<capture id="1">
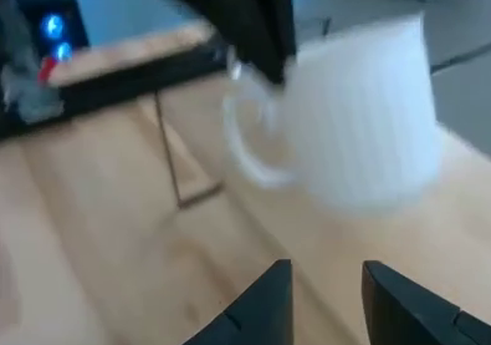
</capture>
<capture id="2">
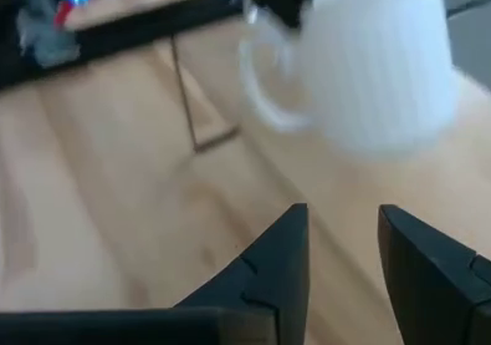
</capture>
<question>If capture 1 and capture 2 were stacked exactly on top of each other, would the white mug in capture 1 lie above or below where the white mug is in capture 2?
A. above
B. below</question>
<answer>B</answer>
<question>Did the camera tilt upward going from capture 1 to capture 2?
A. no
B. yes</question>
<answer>A</answer>
